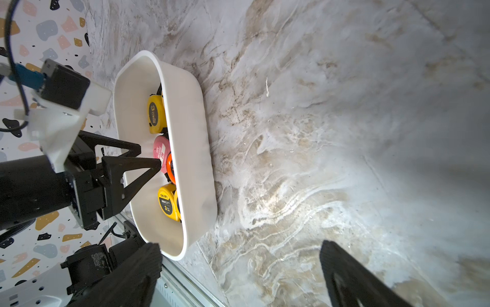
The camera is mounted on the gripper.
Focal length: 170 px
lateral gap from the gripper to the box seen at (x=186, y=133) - Left 7 centimetres
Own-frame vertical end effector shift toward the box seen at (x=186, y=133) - Up
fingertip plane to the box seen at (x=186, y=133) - 12 centimetres
